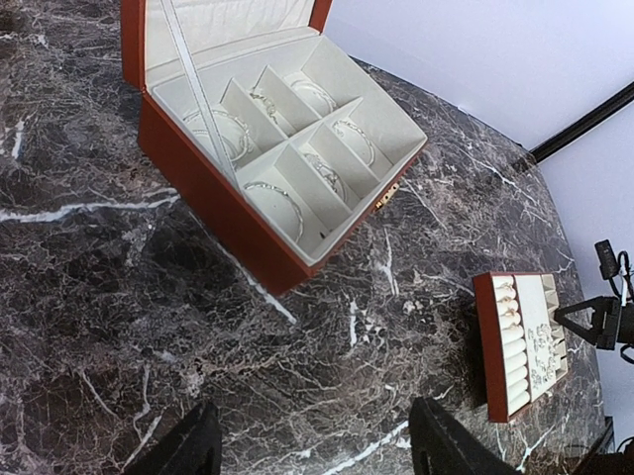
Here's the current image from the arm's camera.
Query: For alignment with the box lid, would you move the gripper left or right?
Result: left
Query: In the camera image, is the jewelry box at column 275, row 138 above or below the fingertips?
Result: above
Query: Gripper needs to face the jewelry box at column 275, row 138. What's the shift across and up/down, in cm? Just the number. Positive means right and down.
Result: (-3.2, -5.2)
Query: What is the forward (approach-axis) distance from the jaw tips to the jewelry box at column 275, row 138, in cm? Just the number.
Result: 22.5
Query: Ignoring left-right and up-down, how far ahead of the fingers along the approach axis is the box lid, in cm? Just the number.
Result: 21.1
